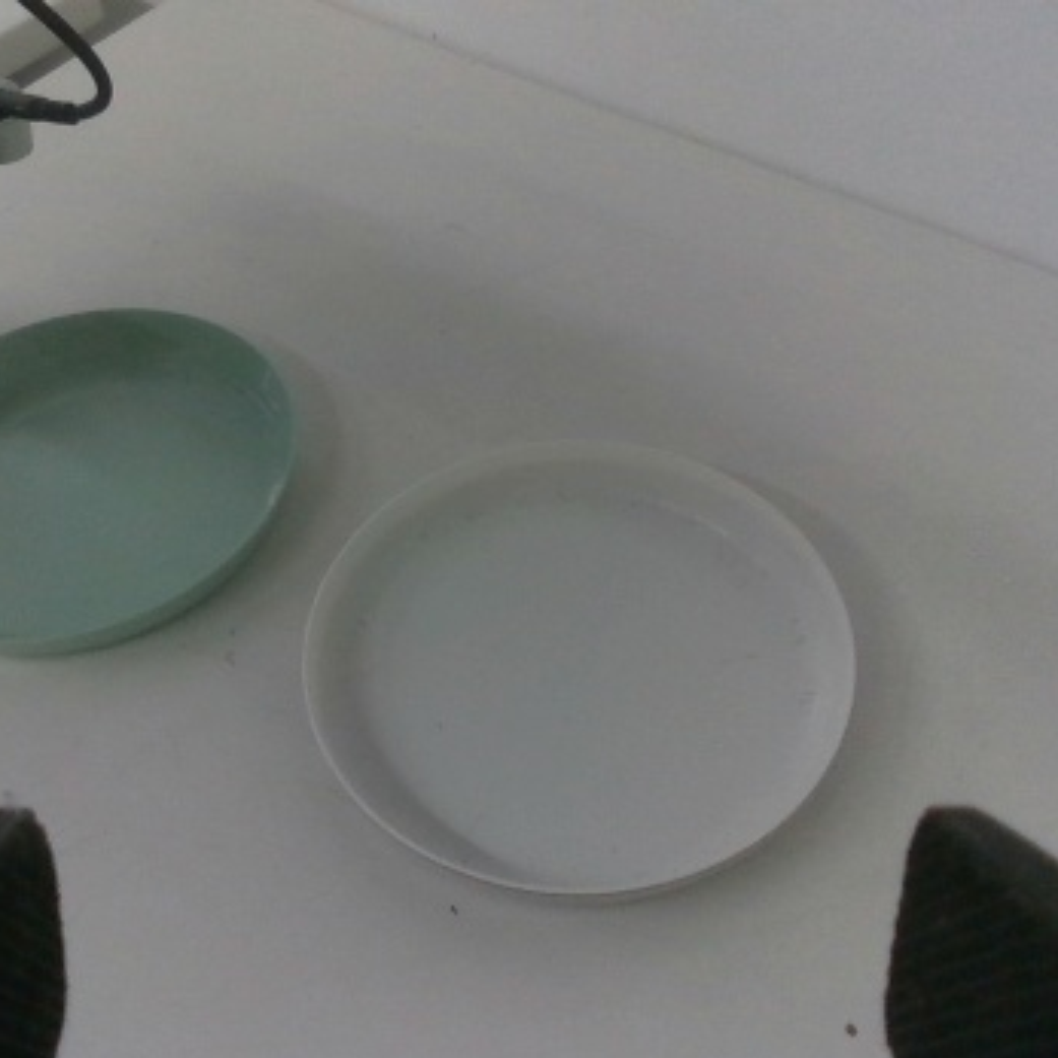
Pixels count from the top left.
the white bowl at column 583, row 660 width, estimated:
18.8 centimetres
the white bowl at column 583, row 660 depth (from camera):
48.9 centimetres
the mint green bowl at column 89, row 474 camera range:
58.4 centimetres
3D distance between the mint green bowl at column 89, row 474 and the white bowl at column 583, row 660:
22.9 centimetres
